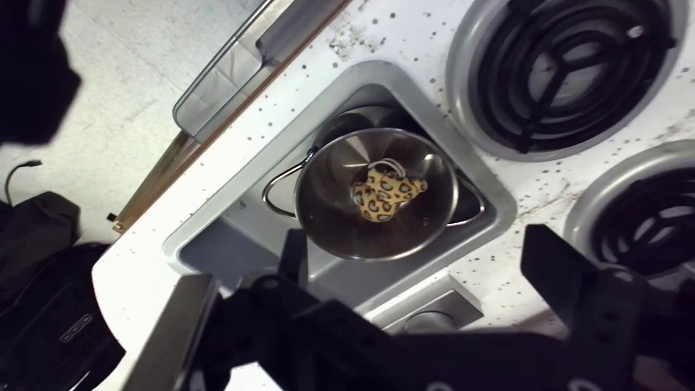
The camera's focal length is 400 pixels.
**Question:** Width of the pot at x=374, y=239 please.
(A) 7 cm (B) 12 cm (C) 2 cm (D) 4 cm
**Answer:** (B)

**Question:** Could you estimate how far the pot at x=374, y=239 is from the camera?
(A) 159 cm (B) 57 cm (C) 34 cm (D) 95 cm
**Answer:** (C)

